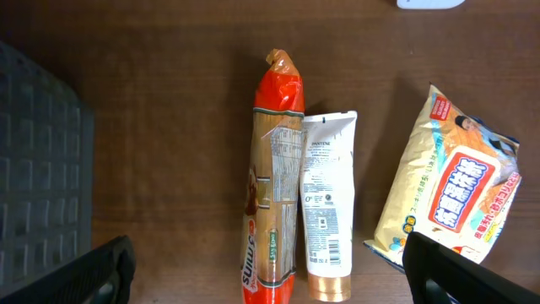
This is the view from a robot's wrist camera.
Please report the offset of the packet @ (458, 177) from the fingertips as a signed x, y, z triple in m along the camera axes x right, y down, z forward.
(0.212, -0.006, 0.210)
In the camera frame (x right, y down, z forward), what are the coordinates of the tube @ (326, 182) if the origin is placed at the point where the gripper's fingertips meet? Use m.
(0.066, 0.001, 0.223)
